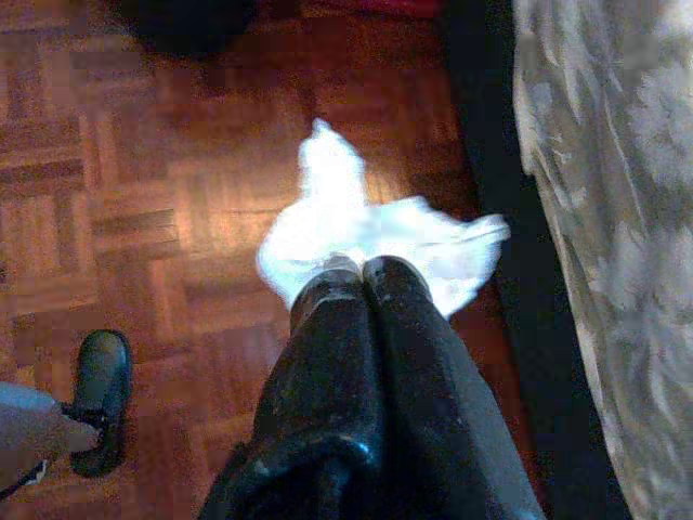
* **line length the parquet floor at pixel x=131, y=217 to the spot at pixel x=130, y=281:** 3.9 inches
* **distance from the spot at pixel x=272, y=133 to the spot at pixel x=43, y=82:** 14.4 inches
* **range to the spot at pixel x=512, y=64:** 19.9 inches
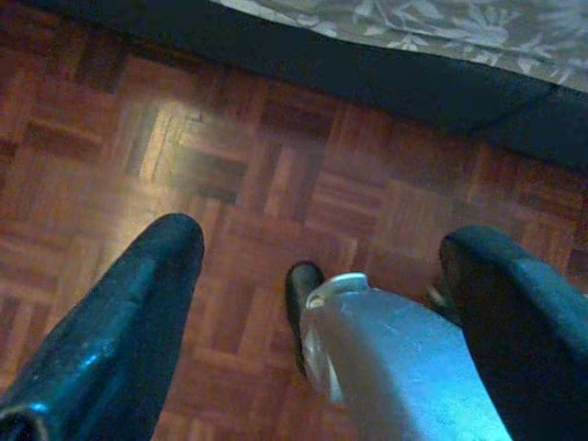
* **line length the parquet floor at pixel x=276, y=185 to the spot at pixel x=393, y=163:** 8.6 inches
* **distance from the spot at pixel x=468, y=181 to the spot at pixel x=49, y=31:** 30.8 inches
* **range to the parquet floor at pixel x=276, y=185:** 26.1 inches
